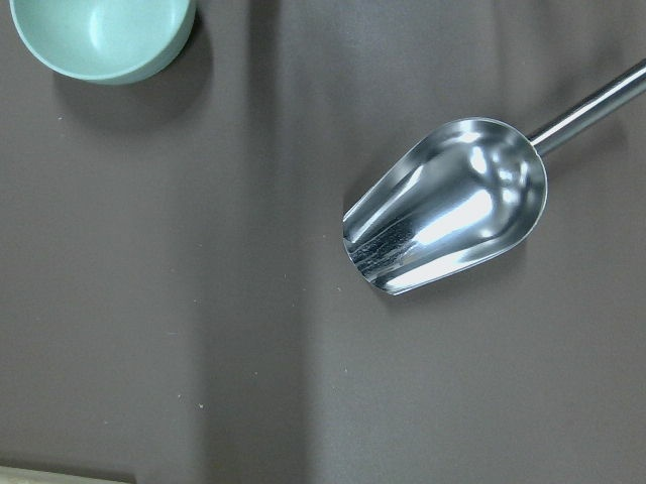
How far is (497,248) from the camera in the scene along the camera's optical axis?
324 millimetres

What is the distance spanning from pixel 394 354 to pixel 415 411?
0.151 feet

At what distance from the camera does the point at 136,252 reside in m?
0.375

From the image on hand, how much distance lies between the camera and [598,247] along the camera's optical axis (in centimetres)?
34.8

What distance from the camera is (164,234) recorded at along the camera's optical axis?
1.226ft

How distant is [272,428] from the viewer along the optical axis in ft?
1.188

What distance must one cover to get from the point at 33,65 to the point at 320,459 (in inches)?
15.60

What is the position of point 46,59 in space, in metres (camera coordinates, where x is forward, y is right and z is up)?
(0.330, -0.197, 0.128)

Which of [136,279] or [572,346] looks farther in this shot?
[136,279]

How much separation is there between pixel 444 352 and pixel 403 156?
15.1 centimetres

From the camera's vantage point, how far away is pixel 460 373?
1.158ft

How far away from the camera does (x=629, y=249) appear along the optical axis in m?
0.347

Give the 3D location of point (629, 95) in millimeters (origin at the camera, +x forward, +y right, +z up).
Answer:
(304, 199, 95)

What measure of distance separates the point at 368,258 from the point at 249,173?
4.55 inches

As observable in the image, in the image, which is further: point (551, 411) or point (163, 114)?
point (163, 114)

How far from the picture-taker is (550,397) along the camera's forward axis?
0.347 m

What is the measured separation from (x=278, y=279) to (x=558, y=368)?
22.1cm

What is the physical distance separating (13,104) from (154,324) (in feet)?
0.720

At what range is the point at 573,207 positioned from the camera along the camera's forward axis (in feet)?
1.151

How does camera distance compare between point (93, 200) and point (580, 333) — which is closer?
point (580, 333)

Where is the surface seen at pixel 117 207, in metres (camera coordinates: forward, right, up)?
(0.377, -0.167, 0.027)
